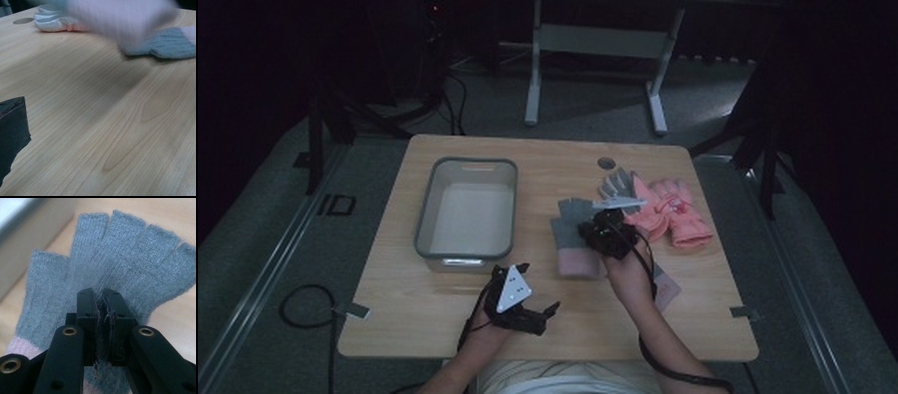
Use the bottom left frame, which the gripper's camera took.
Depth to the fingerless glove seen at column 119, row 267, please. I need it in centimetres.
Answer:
11.1 centimetres
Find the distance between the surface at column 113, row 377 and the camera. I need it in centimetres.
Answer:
8.6 centimetres
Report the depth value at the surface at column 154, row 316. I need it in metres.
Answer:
0.226 metres
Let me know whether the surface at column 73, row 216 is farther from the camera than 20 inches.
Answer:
No
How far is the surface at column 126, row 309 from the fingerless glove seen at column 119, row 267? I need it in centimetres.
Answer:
3.8 centimetres
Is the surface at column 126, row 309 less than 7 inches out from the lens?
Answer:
Yes
